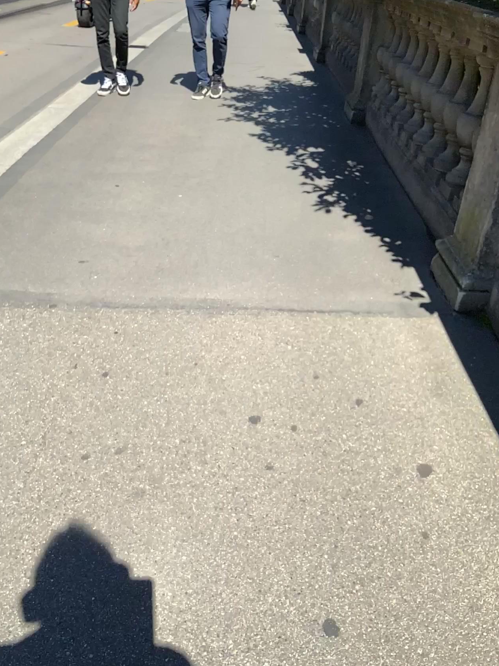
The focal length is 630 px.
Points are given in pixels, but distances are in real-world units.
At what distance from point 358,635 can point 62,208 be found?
9.06ft

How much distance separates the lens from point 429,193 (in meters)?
3.37

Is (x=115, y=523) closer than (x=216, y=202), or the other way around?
(x=115, y=523)

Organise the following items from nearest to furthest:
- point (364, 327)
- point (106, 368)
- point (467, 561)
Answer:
point (467, 561) < point (106, 368) < point (364, 327)

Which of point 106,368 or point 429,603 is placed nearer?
point 429,603

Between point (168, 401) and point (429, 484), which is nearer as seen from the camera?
point (429, 484)

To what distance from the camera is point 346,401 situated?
6.76 feet

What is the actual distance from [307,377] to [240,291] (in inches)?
24.8

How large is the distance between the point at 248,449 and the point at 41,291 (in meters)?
1.22

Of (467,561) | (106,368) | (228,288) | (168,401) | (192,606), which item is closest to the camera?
(192,606)

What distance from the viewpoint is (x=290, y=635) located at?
134 centimetres

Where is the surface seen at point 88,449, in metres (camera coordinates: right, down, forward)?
(-0.46, 0.33, 1.80)

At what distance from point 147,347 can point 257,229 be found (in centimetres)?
122

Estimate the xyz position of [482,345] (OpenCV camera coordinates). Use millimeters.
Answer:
(873, 45, 2384)

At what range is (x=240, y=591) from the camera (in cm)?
143

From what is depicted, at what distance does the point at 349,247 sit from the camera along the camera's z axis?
311 centimetres

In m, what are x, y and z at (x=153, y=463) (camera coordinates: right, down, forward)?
(-0.27, 0.36, 1.77)

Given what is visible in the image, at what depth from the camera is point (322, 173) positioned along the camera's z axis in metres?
4.10

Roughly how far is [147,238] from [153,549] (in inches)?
74.3

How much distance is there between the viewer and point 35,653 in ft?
4.21

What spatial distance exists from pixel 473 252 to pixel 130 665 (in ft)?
6.45

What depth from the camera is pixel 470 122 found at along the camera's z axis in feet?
10.1

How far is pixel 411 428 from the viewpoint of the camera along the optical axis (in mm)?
1951
